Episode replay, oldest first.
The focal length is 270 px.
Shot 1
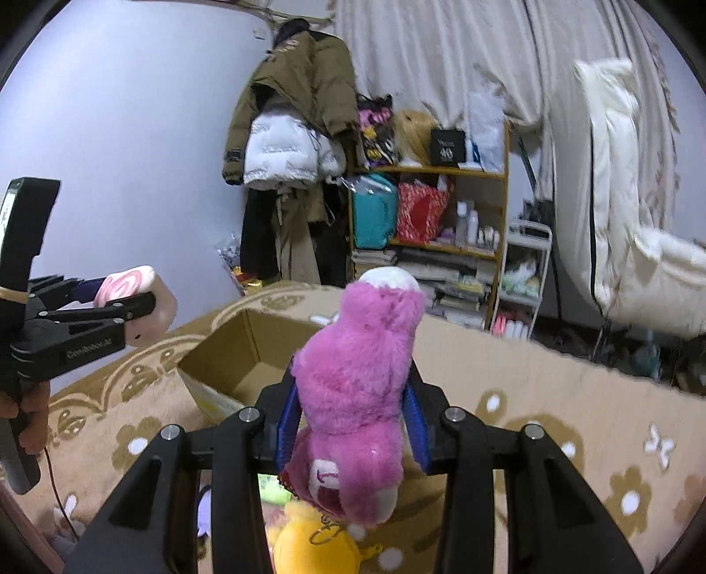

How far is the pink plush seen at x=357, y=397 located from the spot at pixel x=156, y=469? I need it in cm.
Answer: 6.7
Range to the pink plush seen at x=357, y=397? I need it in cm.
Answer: 8.4
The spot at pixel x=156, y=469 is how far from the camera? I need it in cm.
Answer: 4.8
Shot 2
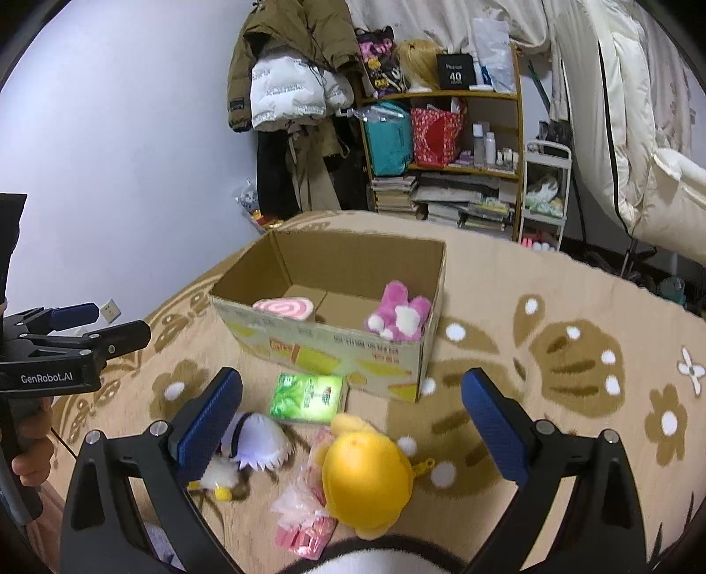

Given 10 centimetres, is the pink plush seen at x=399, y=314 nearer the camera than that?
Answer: nope
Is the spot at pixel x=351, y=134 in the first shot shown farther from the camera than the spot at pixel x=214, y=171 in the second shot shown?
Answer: nope
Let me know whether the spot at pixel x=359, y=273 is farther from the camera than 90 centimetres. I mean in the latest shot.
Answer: nope
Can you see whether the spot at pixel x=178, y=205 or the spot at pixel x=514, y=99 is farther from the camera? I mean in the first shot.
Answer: spot at pixel x=178, y=205
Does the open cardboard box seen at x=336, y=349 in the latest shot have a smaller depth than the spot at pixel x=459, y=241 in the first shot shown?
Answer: yep
